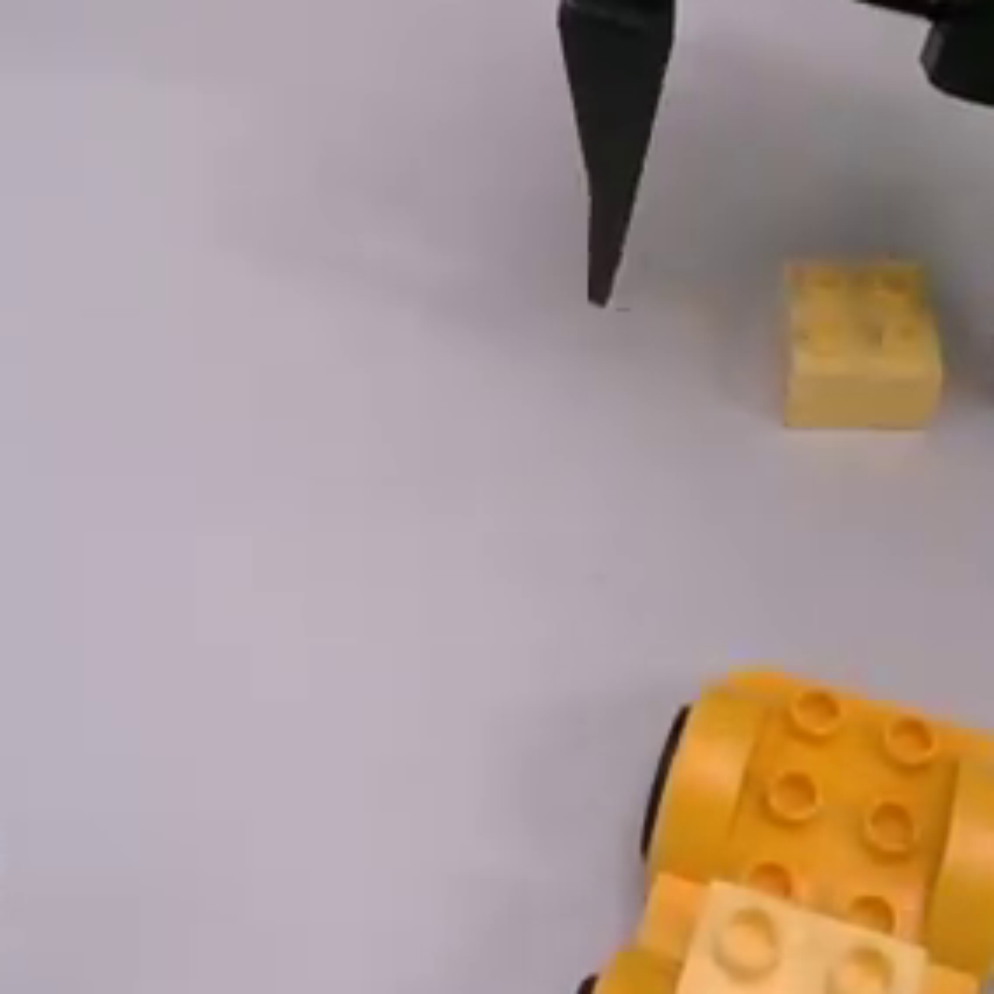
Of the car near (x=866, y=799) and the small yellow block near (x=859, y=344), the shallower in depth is the car.
